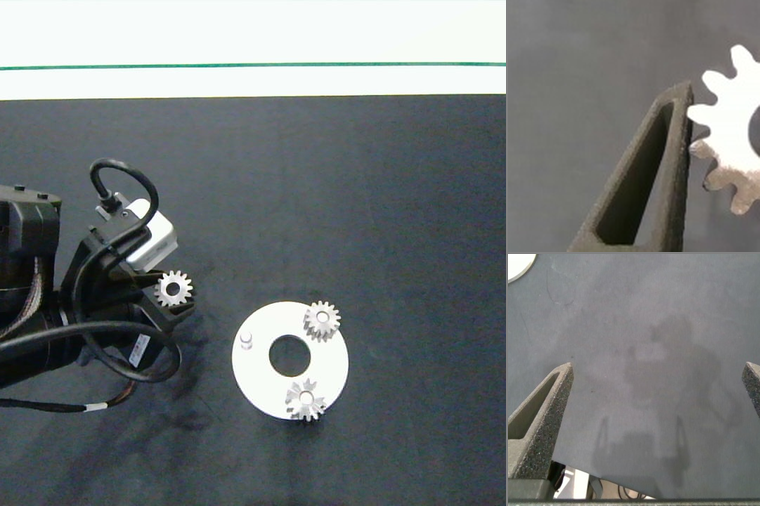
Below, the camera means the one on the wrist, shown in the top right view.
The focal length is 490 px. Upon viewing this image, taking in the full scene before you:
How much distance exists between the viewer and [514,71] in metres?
0.23

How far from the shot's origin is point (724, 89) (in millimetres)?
107

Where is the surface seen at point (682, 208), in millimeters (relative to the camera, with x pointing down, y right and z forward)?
(16, 10, 96)

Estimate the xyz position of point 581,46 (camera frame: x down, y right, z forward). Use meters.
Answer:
(-0.035, -0.021, 0.219)

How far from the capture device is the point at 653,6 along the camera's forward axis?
0.21m

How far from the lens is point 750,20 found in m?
0.20

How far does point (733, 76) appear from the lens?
199mm

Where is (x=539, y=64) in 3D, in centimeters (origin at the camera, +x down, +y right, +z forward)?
(-2.7, -3.9, 22.3)

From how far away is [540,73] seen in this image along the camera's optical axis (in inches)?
8.77

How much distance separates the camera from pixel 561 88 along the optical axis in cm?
22.0

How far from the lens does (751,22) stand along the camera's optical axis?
19.8cm

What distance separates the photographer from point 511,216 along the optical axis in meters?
0.22
